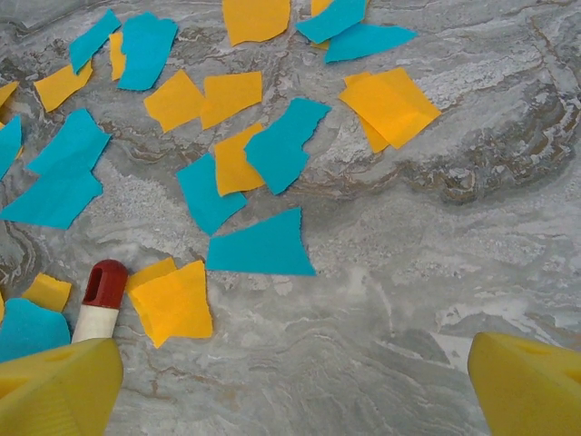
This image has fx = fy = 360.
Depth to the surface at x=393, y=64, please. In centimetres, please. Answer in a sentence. The depth of the surface at x=393, y=64 is 25.7 cm.
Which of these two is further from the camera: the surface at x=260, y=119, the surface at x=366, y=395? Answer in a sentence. Given the surface at x=260, y=119 and the surface at x=366, y=395, the farther one from the lens is the surface at x=260, y=119.
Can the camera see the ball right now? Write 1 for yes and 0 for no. 0
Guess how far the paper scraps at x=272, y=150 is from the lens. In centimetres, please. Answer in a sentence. In this image, the depth of the paper scraps at x=272, y=150 is roughly 25.4 cm.
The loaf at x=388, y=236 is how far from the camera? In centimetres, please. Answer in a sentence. I don't see the loaf anywhere in the frame.
